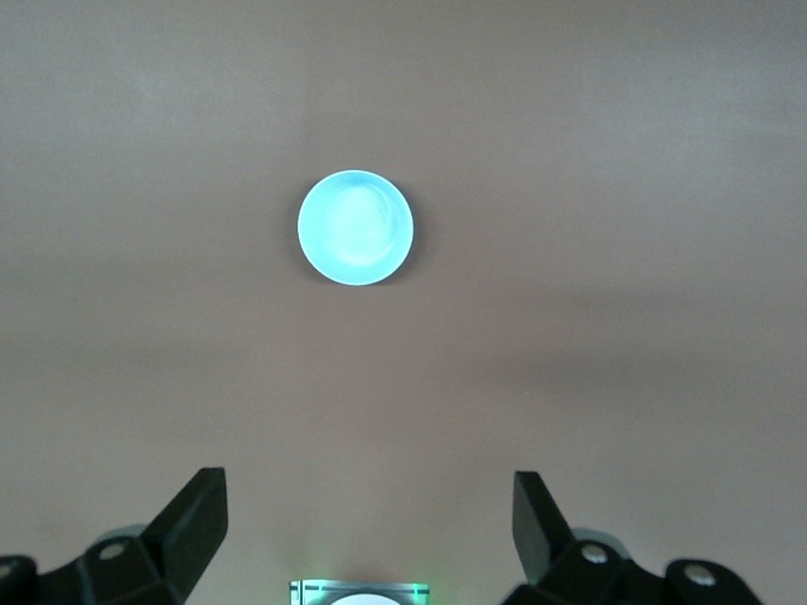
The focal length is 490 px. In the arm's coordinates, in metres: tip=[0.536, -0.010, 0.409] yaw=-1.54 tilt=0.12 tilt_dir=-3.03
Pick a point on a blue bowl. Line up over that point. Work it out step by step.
Blue bowl: pixel (354, 223)
Going straight down, the gripper lands at: (389, 277)
Error right in the picture ≈ -0.039 m
Error up in the picture ≈ 0.055 m
Picture right, in the arm's axes = (cos(yaw), sin(yaw)) = (cos(-1.54), sin(-1.54)) = (0.031, -1.000)
Picture up, in the arm's axes = (-sin(yaw), cos(yaw)) = (1.000, 0.031)
Move = error right · picture right + error up · picture up = -0.039 · (0.031, -1.000) + 0.055 · (1.000, 0.031) = (0.054, 0.041) m
New position = tip + move = (0.536, -0.010) + (0.054, 0.041) = (0.590, 0.031) m
Length of the move = √(0.054² + 0.041²) = 0.068 m
Already lined up (within 0.02 m)? 0.068 ≥ 0.02, so no
